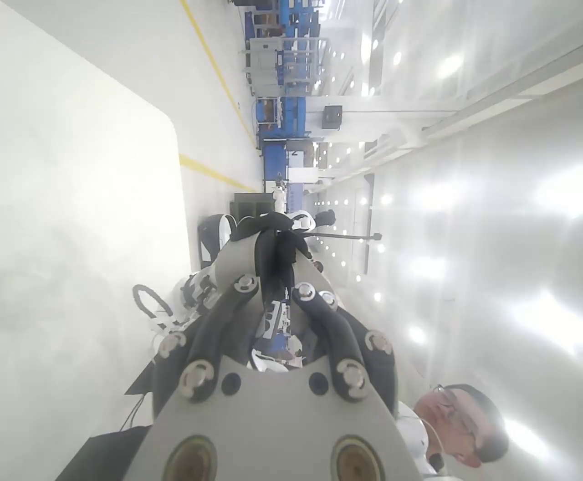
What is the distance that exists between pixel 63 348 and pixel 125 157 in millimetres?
346

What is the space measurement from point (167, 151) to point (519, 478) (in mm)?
7497

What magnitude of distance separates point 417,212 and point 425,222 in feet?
1.318

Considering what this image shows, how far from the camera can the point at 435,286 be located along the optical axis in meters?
5.998

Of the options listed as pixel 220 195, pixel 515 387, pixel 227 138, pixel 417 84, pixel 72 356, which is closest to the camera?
pixel 72 356

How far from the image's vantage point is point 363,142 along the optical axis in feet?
24.646

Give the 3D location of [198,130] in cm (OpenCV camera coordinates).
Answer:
(-92.4, -122.1, 229.7)

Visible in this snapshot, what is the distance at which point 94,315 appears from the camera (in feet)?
1.117

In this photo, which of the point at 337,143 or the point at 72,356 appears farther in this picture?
the point at 337,143

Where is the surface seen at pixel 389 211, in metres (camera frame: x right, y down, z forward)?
(3.907, -0.981, 7.286)

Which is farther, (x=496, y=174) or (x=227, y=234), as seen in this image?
(x=496, y=174)

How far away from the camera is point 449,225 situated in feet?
19.503

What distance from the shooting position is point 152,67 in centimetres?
151.1

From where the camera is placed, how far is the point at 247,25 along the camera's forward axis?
4.624 meters

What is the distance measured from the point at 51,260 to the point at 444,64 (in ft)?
29.034

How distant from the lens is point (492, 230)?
5.203 m

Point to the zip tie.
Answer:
(346, 235)

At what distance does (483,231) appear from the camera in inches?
211.69
